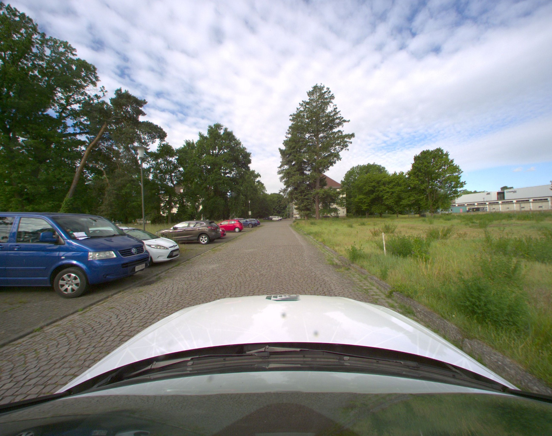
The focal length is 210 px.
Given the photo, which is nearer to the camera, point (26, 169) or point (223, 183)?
point (26, 169)

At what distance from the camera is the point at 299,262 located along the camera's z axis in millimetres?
7097

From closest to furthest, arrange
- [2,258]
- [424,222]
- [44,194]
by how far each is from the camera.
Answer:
[2,258], [424,222], [44,194]

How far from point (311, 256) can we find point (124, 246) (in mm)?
5953

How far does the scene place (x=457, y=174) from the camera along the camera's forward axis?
3091cm

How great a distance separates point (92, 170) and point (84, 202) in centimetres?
501

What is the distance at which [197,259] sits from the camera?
883 cm

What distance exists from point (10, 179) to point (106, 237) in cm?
3646

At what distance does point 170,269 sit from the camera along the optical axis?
730 cm

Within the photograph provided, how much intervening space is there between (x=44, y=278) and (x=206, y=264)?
390 centimetres

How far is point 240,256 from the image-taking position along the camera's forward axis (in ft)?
28.4

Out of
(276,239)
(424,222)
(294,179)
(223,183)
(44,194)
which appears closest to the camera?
(276,239)

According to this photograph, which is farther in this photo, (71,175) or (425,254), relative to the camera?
(71,175)

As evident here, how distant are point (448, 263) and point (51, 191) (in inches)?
1641

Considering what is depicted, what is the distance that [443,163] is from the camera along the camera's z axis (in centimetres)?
3199

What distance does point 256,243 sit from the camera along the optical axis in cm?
1256

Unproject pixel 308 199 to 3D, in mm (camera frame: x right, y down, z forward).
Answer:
(6398, -3835, 45961)

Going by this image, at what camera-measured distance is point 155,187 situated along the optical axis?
3664cm

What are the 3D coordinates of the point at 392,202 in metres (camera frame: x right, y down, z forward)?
(26.07, -3.32, 47.77)

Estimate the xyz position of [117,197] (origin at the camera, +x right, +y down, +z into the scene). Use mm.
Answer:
(-22096, -2596, 28072)

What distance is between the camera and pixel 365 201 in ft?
170

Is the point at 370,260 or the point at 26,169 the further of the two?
the point at 26,169

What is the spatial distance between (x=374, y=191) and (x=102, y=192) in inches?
2109
